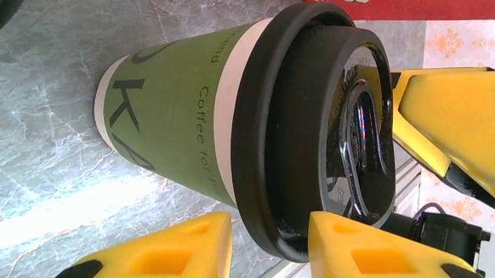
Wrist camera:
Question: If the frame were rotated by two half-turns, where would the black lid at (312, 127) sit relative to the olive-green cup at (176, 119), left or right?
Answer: right

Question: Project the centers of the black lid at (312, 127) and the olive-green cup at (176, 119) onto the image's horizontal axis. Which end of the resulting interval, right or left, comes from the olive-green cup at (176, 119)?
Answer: left

